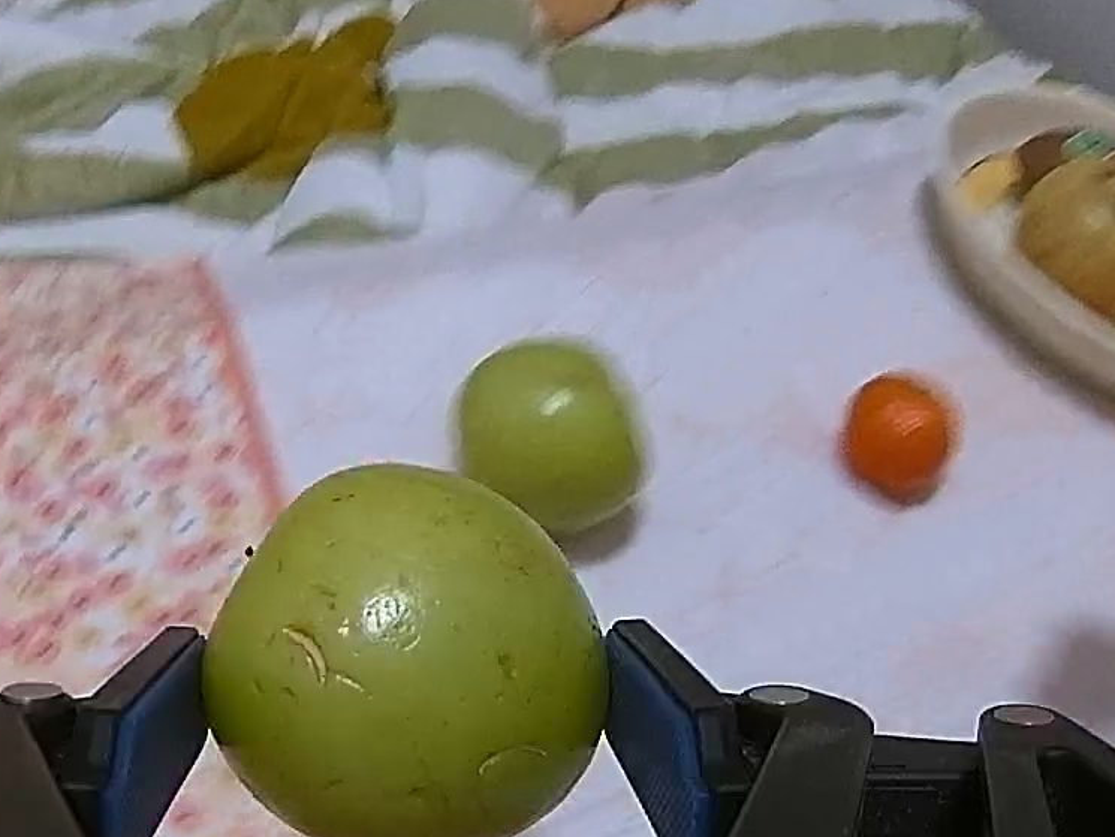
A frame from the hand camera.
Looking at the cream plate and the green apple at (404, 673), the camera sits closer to the green apple.
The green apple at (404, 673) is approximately 4.9cm in width.
